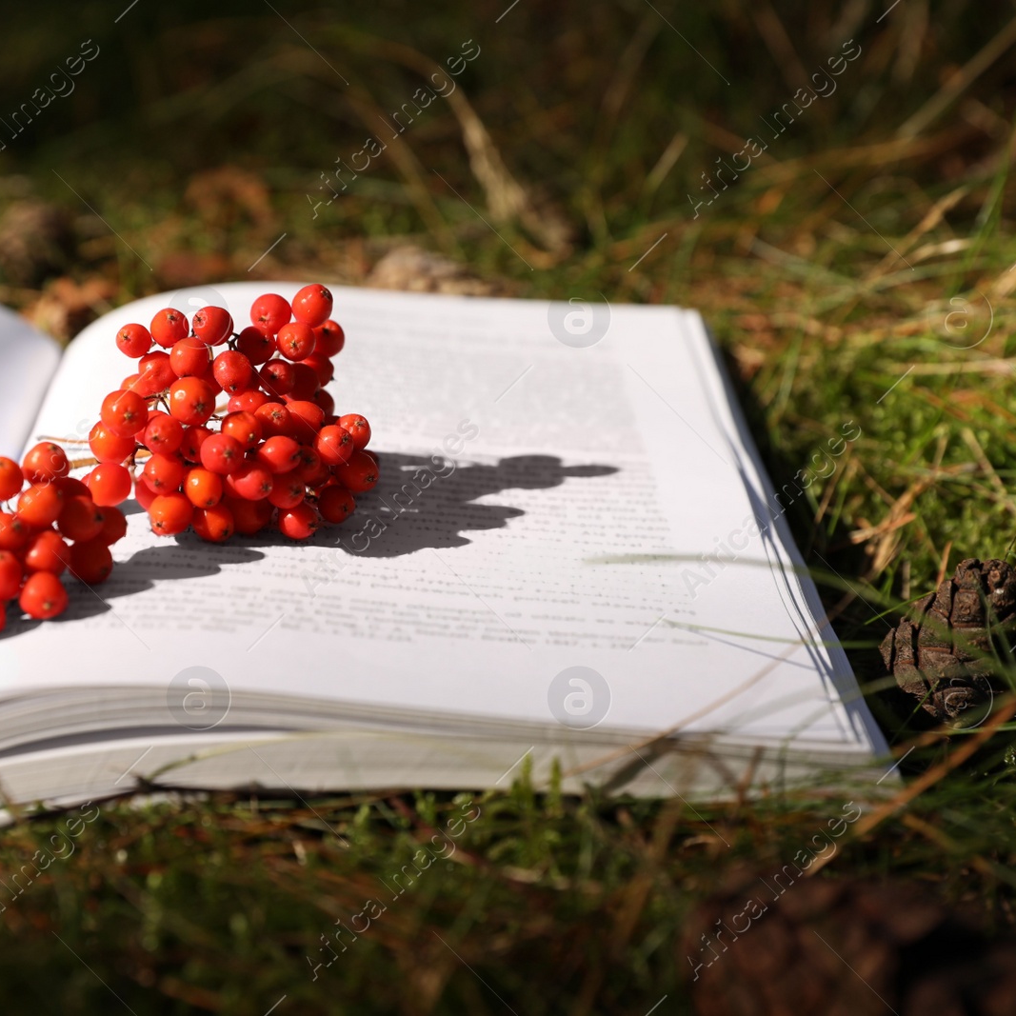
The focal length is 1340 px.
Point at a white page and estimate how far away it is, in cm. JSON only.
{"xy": [472, 543], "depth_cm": 22.5}
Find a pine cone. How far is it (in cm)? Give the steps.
Position in the image: (958, 637)
Edge pixels: (915, 695), (1010, 566)
Size in the image = sqrt((1010 - 915)^2 + (695 - 566)^2) = 160 px
Physical size ≈ 2.6 cm
Distance = focal length * physical size / size in the image = 1340 * 2.6 / 160 = 21.8 cm
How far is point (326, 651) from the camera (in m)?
0.20
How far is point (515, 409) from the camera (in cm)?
26.7
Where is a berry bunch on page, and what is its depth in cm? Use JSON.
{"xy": [128, 436], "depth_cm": 22.1}
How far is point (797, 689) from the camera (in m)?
0.20
